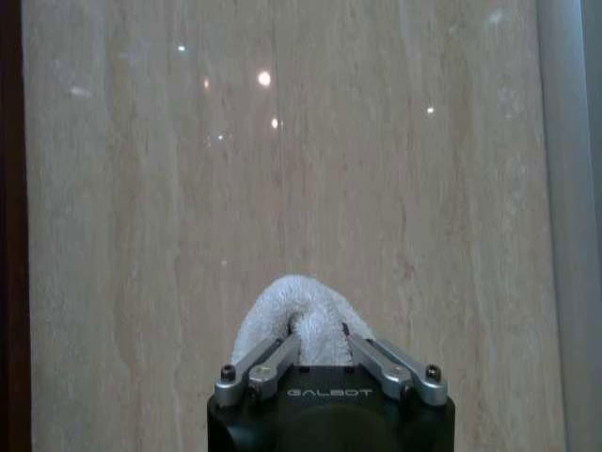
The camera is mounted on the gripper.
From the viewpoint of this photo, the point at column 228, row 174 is 28.7 centimeters away.
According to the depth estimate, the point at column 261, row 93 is 29.1 centimeters from the camera.
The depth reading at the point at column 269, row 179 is 28.7 centimeters.
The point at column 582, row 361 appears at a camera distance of 25.9 centimeters.
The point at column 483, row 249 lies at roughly 28.7 centimeters from the camera.
